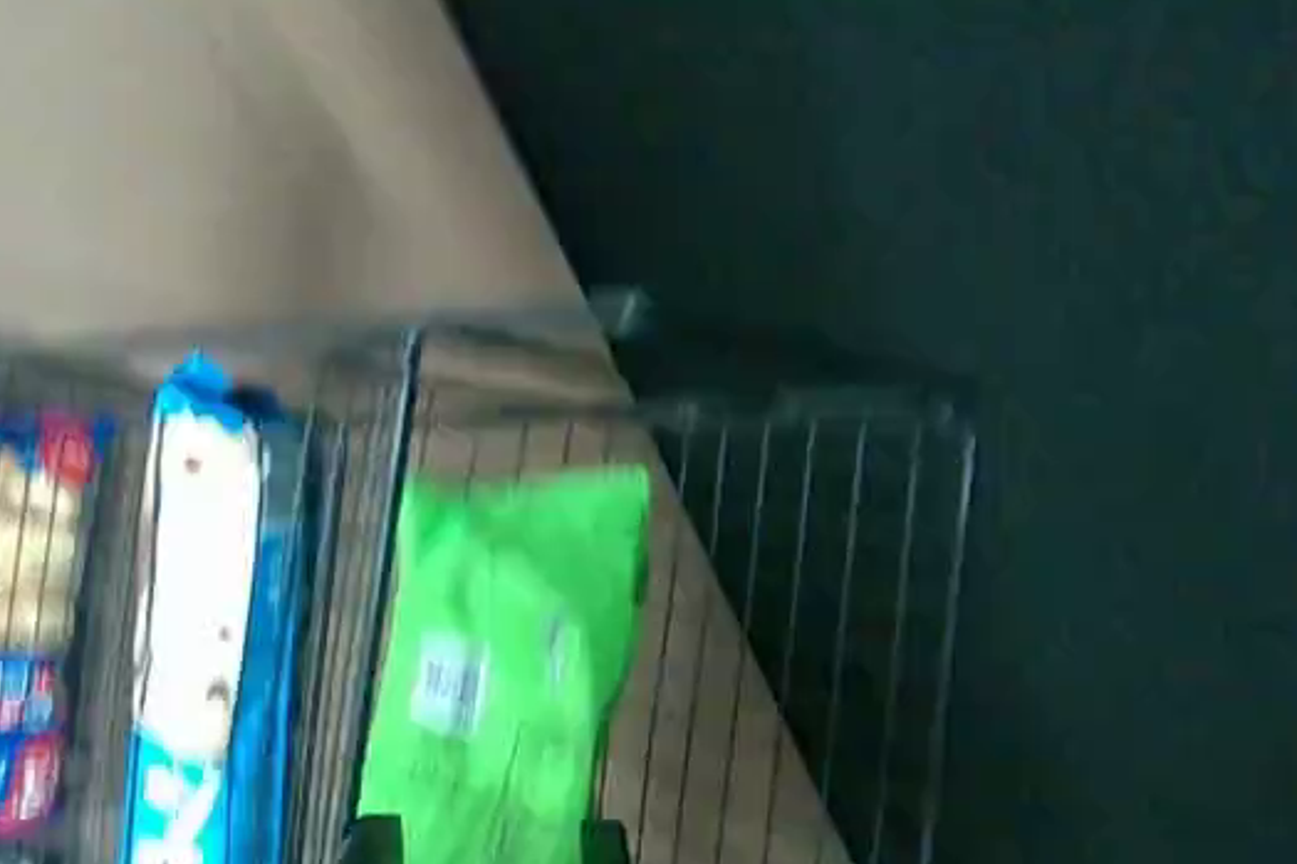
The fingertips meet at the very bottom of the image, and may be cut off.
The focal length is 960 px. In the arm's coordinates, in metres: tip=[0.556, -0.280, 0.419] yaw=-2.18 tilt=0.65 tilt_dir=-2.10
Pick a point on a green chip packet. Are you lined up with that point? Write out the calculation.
Green chip packet: at (503, 798)
Where the gripper would land if lowered vertically: (371, 793)
Error right in the image ~ 0.015 m
Error up in the image ~ 0.002 m
Image right, in the arm's axes = (cos(yaw), sin(yaw)) = (cos(-2.18), sin(-2.18)) = (-0.572, -0.820)
Image up, in the arm's axes = (-sin(yaw), cos(yaw)) = (0.820, -0.572)
Move = error right * image right + error up * image up = 0.015 * (-0.572, -0.820) + 0.002 * (0.820, -0.572) = (-0.007, -0.013) m
New position = tip + move = (0.556, -0.280) + (-0.007, -0.013) = (0.549, -0.293) m
Distance to move = sqrt((-0.007)**2 + (-0.013)**2) = 0.015 m
Lined up (within 0.02 m)? 0.015 < 0.02, so yes
